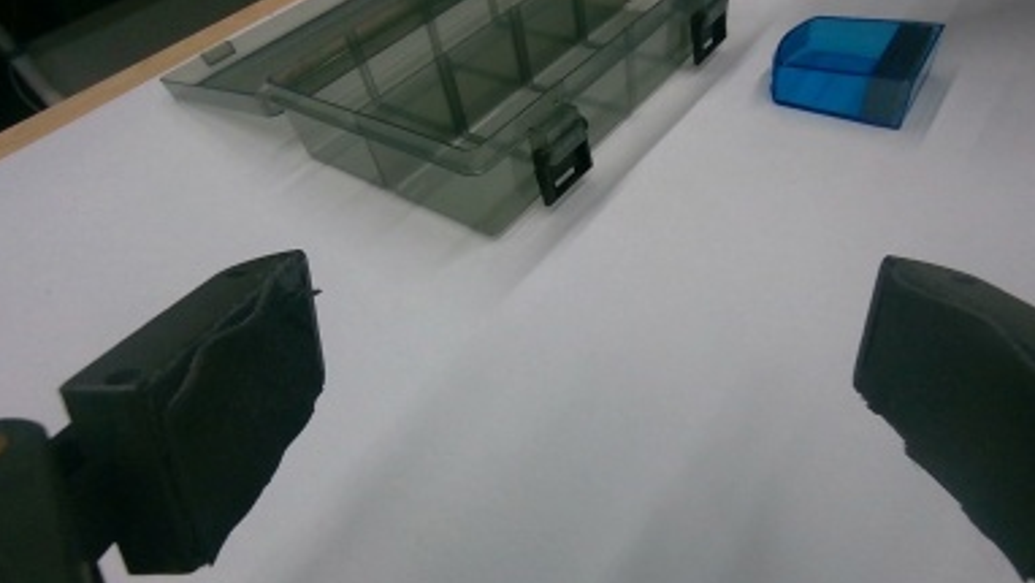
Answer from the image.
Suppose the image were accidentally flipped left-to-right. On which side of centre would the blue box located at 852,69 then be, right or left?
Left
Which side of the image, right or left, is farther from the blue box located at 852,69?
Left
